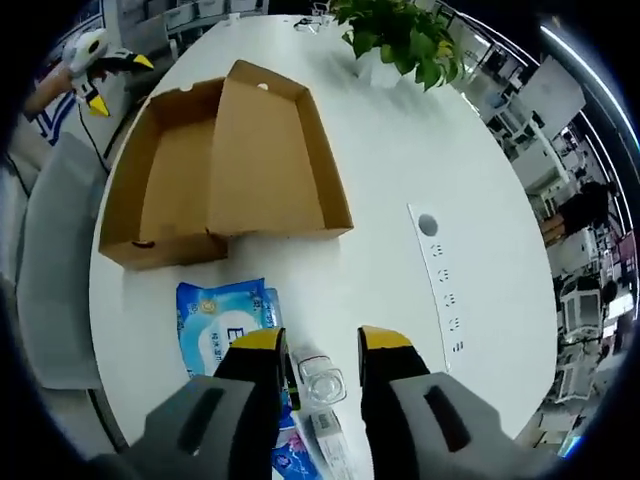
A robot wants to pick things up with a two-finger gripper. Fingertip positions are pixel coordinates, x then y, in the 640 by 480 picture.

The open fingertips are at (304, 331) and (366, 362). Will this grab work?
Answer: No

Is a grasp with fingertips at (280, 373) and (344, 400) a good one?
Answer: Yes

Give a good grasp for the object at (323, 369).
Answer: [[288, 380], [348, 371]]

